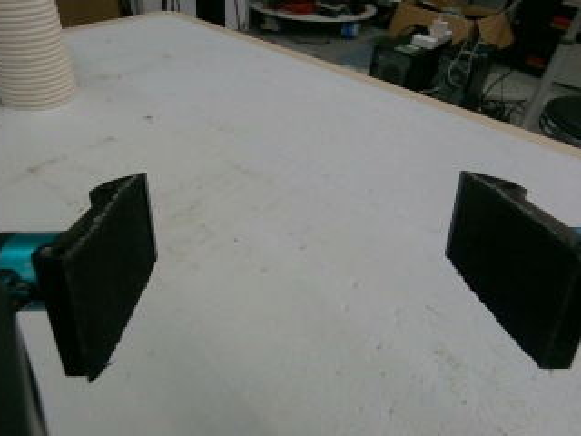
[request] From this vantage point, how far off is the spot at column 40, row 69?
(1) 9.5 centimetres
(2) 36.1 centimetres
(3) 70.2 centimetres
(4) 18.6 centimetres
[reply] 2
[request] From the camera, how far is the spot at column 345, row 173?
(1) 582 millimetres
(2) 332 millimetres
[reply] 2
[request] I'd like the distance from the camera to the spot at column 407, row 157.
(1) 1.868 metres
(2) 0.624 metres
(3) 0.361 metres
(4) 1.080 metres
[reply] 3
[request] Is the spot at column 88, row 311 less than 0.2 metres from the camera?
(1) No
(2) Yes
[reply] 2
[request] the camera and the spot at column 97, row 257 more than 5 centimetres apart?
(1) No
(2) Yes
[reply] 2
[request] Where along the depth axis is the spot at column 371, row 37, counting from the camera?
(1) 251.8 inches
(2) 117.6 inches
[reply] 2
